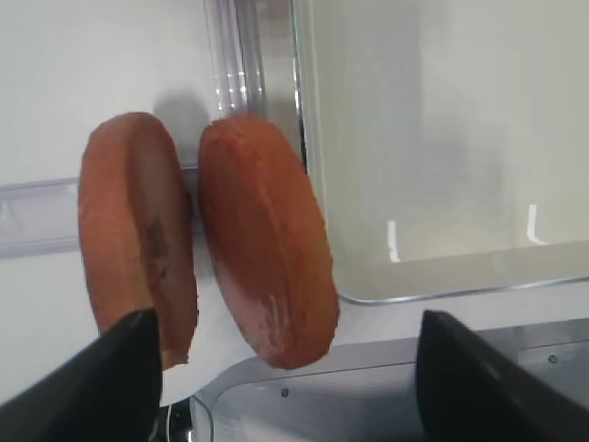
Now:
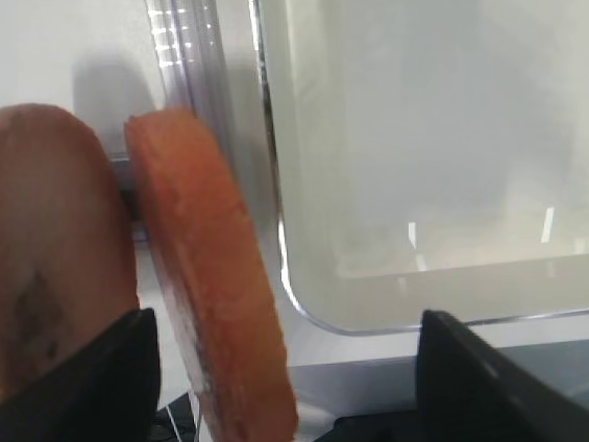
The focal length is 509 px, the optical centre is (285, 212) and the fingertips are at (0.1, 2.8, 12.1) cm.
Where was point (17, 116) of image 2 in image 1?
[141, 116]
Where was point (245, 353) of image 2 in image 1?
[306, 255]
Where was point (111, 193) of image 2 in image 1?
[181, 188]
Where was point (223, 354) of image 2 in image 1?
[291, 254]
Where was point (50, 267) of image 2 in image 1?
[161, 217]
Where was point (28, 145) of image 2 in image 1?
[148, 136]
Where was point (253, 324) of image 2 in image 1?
[311, 236]
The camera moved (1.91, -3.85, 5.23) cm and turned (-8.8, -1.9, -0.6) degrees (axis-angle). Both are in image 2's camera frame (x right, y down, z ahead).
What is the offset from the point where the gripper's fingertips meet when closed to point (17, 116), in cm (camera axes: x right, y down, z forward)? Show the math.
Match in image 1: (141, 116)
Lens distortion: small
Without the rotation = (141, 116) rotated by (8.8, 1.9, 0.6) degrees = (155, 32)
Parallax in x = 155 − 17 = 138 px
Pixels from centre = 155 − 285 = -130 px
Depth = (focal length × move right − pixels from centre × move ahead) / parallax = (509 × 1.91 − (-130) × 5.23) / 138 = (972.19 − (-679.9)) / 138 = 1652.09 / 138 = 12.0 cm
Right of the camera = (x − centre x) × depth / focal length = (17 − 285) × 12.0 / 509 = -6.3 cm
Down from the camera = (y − centre y) × depth / focal length = (116 − 212) × 12.0 / 509 = -2.3 cm
Offset = (right, down, depth) − fingertips = (-6.3, -2.3, 12.0) − (0.1, 2.8, 12.1) = (-6.4, -5.1, -0.1) cm
Between the fingers? no
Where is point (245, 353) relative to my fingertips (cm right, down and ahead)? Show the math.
Match in image 1: (306, 255)
Lens distortion: small
Without the rotation = (306, 255) rotated by (8.8, 1.9, 0.6) degrees = (323, 177)
Parallax in y = 177 − 353 = -176 px
Pixels from centre = 177 − 212 = -35 px
Depth = (focal length × move down − pixels from centre × move ahead) / parallax = (509 × (-3.85) − (-35) × 5.23) / (-176) = (-1959.65 − (-183.05)) / (-176) = -1776.6 / (-176) = 10.1 cm
Right of the camera = (x − centre x) × depth / focal length = (245 − 285) × 10.1 / 509 = -0.8 cm
Down from the camera = (y − centre y) × depth / focal length = (353 − 212) × 10.1 / 509 = 2.8 cm
Offset = (right, down, depth) − fingertips = (-0.8, 2.8, 10.1) − (0.1, 2.8, 12.1) = (-0.9, 0.0, -2.0) cm
Between the fingers? yes
